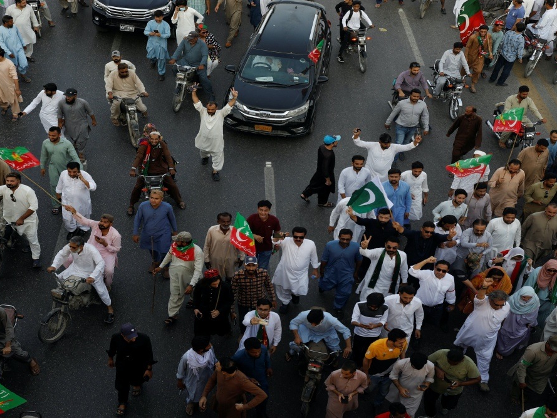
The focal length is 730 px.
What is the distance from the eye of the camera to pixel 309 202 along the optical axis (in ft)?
40.8

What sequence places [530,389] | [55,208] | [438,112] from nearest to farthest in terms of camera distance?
[530,389] → [55,208] → [438,112]

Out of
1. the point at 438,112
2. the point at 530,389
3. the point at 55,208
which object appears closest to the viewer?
the point at 530,389

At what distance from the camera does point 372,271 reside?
9.68 meters

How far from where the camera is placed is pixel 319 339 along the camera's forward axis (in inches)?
345

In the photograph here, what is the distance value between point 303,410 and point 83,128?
635 centimetres

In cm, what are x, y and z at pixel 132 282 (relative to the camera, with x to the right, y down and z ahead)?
(-209, 106, 1055)

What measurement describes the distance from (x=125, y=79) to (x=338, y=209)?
5.02m

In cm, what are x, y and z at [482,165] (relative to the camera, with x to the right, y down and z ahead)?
(310, -66, 1112)

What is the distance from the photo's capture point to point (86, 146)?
13.2 meters

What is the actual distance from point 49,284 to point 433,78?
9.56m

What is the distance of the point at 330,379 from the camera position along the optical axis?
8.23 meters

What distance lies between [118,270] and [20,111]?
4.81 meters

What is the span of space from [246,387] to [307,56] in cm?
843

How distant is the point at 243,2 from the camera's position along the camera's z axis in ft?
61.5

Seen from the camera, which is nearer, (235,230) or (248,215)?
(235,230)

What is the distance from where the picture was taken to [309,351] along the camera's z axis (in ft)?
28.4

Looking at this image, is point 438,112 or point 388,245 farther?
point 438,112

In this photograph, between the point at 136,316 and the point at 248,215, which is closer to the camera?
the point at 136,316

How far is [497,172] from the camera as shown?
1173 centimetres

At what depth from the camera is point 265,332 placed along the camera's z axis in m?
8.62

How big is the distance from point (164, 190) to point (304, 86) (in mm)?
3970

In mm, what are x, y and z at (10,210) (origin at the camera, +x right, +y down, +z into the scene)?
(-3744, 18, 10320)
